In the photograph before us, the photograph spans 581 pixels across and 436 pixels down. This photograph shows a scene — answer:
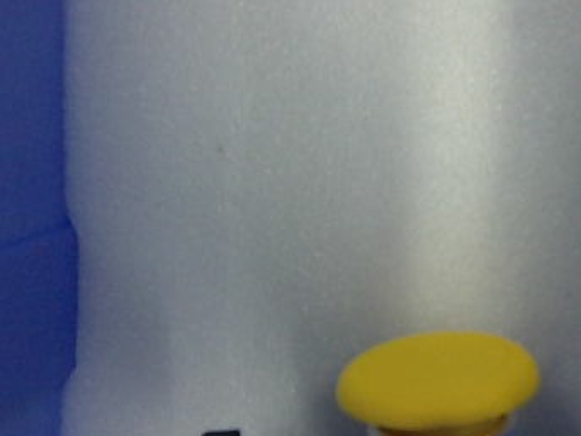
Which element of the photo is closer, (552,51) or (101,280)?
(552,51)

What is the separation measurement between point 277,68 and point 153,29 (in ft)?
0.096

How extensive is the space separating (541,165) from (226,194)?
0.071 meters

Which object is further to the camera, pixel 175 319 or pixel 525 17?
pixel 175 319

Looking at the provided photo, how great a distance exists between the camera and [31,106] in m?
0.173

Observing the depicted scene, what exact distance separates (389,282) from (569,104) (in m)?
0.057

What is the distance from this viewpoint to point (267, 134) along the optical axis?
0.180 meters

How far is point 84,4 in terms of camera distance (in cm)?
18.2

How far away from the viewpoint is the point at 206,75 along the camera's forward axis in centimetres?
18.0

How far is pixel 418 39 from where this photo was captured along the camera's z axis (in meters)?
0.171

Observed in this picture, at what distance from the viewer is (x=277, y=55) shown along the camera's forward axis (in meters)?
0.177

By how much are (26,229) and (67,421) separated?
51mm

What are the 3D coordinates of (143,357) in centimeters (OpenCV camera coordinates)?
(-3.4, 3.2, 19.1)

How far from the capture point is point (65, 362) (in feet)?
0.625

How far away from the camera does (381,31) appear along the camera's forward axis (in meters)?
0.172

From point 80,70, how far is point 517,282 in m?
0.110

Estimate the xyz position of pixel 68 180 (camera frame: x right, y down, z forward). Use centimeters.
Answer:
(-5.0, -0.9, 18.8)

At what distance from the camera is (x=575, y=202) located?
0.558 feet

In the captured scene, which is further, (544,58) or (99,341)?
(99,341)

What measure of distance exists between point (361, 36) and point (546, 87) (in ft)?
0.139

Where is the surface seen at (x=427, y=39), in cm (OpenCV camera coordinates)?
(3.0, -3.9, 17.1)
